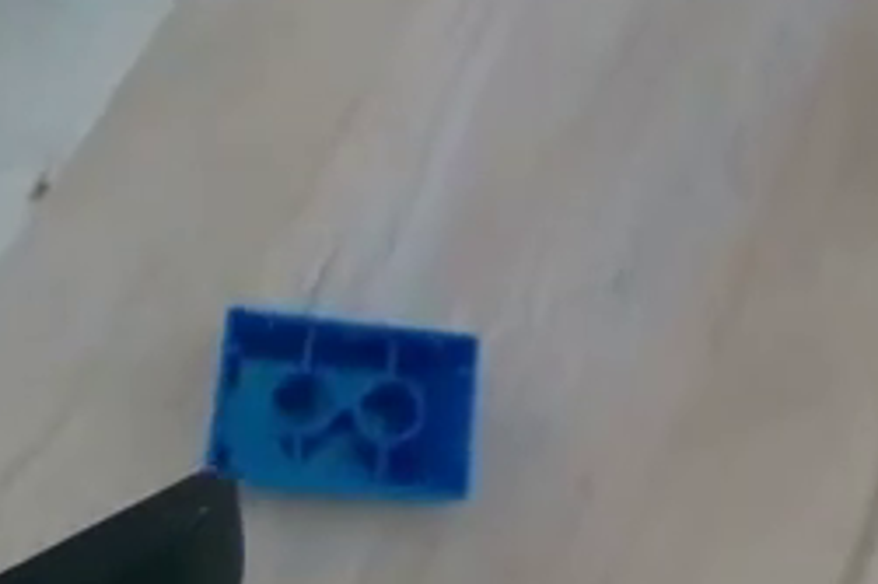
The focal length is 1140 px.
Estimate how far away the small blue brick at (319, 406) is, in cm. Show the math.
Physical size: about 4.7 cm
Opposite edges: (217, 394), (471, 424)
Size in pixels = sqrt((471 - 217)^2 + (424 - 394)^2) = 256 px
Depth = focal length * physical size / size in pixels = 1140 * 4.7 / 256 = 20.9 cm
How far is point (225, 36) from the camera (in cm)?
24.9
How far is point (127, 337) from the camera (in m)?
0.226
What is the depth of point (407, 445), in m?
0.213
